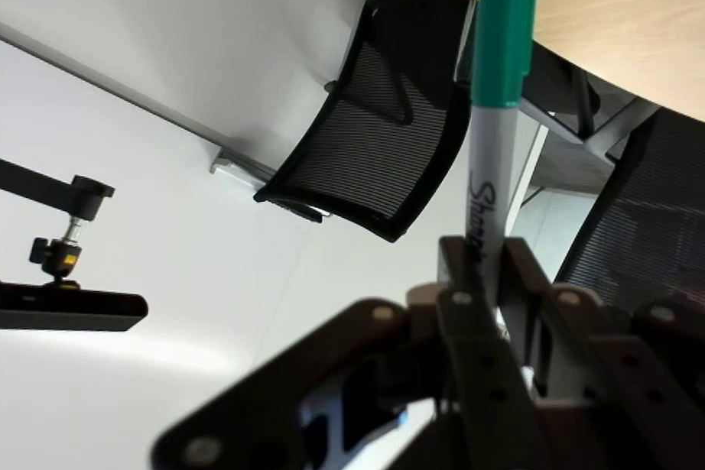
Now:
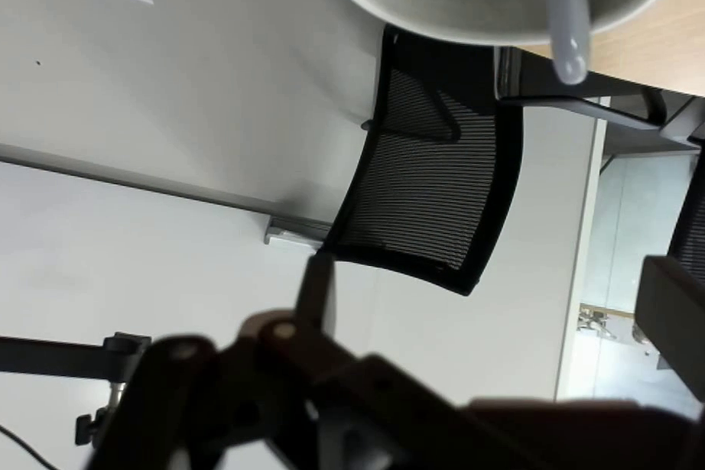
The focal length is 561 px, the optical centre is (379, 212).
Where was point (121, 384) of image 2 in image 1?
[80, 221]
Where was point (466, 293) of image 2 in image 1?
[393, 239]
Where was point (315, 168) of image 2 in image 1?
[271, 116]
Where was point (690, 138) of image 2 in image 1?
[607, 154]
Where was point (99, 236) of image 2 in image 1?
[49, 125]
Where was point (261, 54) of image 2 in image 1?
out of view
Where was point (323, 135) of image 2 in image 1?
[287, 87]
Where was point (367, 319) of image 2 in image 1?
[290, 270]
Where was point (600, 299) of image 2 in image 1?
hidden
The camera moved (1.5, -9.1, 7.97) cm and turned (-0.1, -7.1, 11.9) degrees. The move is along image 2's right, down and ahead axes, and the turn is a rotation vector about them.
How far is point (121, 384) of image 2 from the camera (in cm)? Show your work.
In image 1: (80, 221)
Lens distortion: small
Corrected for the turn = (80, 221) rotated by (0.1, 7.1, -11.9) degrees = (171, 271)
Parallax in y = 271 - 384 = -113 px
Pixels from centre = 271 - 212 = 59 px
Depth = (focal length * move down - pixels from centre * move ahead) / parallax = (561 * (-9.1) - 59 * 7.97) / (-113) = (-5105.1 - 470.23) / (-113) = -5575.33 / (-113) = 49.3 cm
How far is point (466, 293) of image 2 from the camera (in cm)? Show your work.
In image 1: (393, 239)
Lens distortion: small
Corrected for the turn = (393, 239) rotated by (0.1, 7.1, -11.9) degrees = (468, 228)
Parallax in y = 228 - 293 = -65 px
Pixels from centre = 228 - 212 = 16 px
Depth = (focal length * move down - pixels from centre * move ahead) / parallax = (561 * (-9.1) - 16 * 7.97) / (-65) = (-5105.1 - 127.52) / (-65) = -5232.62 / (-65) = 80.5 cm
